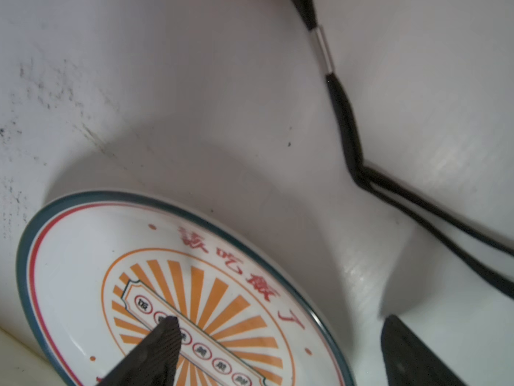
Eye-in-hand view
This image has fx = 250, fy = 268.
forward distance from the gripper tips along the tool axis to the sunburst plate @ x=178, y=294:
2.3cm
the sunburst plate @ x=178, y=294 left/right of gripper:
left
